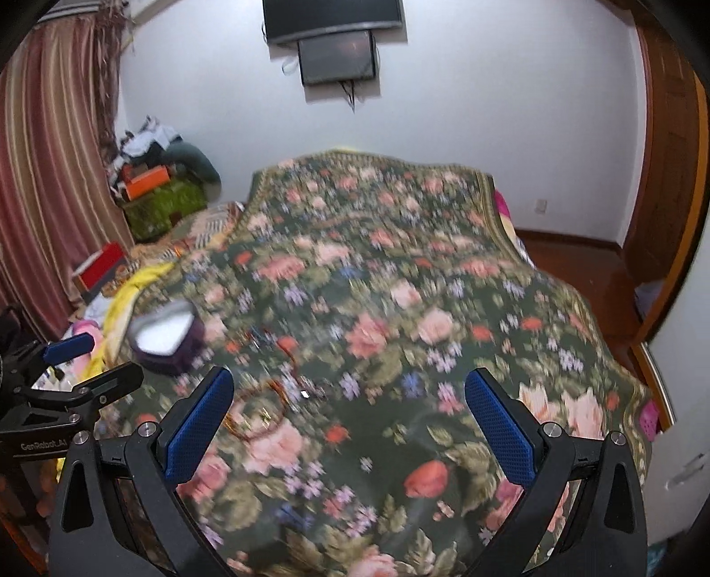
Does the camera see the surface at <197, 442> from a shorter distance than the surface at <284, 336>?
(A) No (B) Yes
B

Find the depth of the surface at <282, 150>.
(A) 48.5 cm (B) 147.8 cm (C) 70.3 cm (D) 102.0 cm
B

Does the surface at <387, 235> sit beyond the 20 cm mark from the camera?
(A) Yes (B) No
A

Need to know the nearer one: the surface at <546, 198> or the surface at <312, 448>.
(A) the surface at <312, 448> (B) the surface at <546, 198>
A

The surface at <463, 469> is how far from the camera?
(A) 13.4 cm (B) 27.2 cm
A

